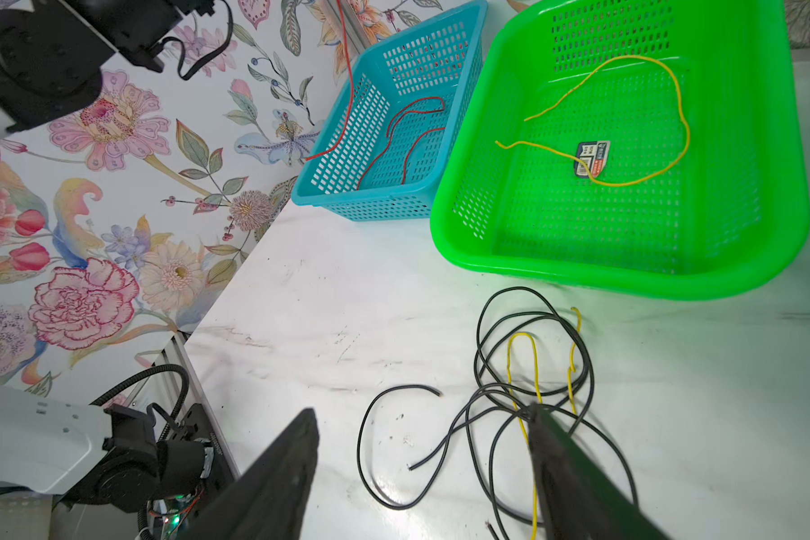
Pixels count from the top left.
Along where the gripper points, the separation between its tips and the small label at <592, 152> is 32.5 centimetres.
The approach depth from the fingertips to the green basket at <694, 235> is about 19.9 centimetres.
With respect to the gripper tips, the lateral displacement of the green basket at <694, 235> is 25.1 centimetres right.
